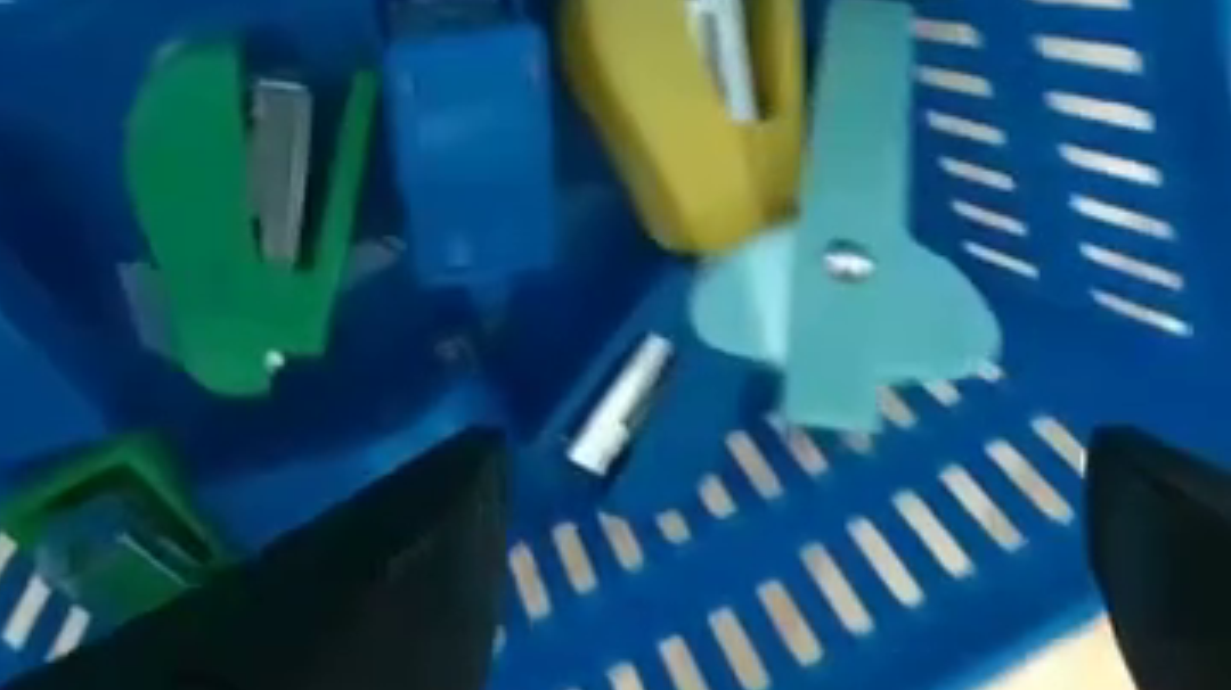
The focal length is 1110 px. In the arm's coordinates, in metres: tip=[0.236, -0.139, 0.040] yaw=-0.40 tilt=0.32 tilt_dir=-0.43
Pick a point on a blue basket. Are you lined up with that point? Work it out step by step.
Blue basket: pixel (620, 329)
Going straight down, the gripper lands at: (779, 438)
Error right in the image ≈ -0.009 m
Error up in the image ≈ 0.000 m
Image right, in the arm's axes = (cos(yaw), sin(yaw)) = (cos(-0.40), sin(-0.40)) = (0.921, -0.389)
Image up, in the arm's axes = (-sin(yaw), cos(yaw)) = (0.389, 0.921)
Move = error right × image right + error up × image up = -0.009 × (0.921, -0.389) + 0.000 × (0.389, 0.921) = (-0.008, 0.004) m
Target = tip + move = (0.236, -0.139) + (-0.008, 0.004) = (0.228, -0.135) m
Distance to move = √((-0.008)² + 0.004²) = 0.009 m
Lined up (within 0.02 m)? 0.009 < 0.02, so yes
